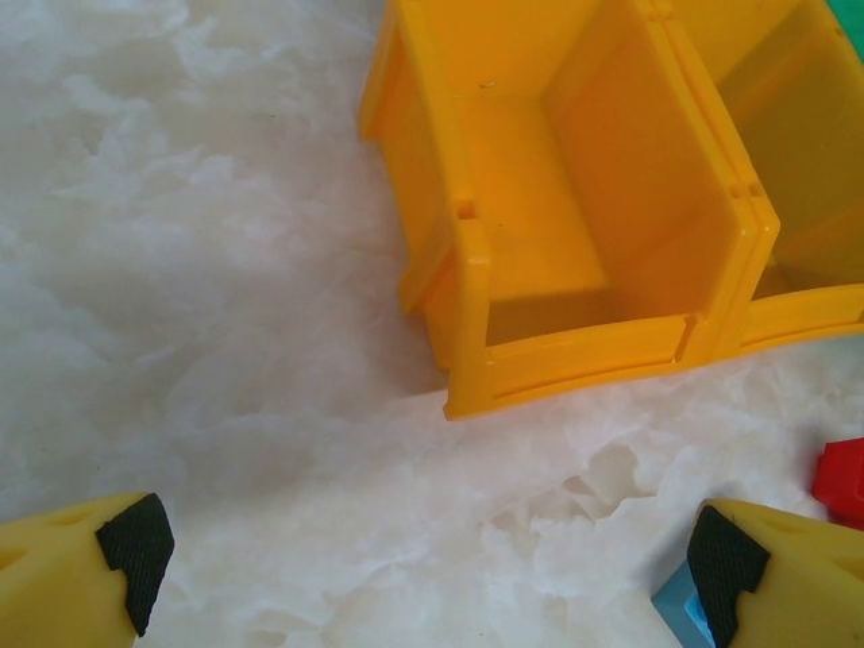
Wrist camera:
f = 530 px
Camera view: the orange bin at pixel (589,219) left or right of the gripper?
=> right
what's the side-to-side gap from the fingers to the red lego
Give it in mm. A rough figure will do. Number only. Positive means right.
=> 195
What's the approach distance from the fingertips to the orange bin at pixel (589,219) (mm)? A rough figure will do. Number only.
=> 202
Where along the depth axis is the red lego, counting from the camera (mm)? A rough figure will do. Number only.
=> 248
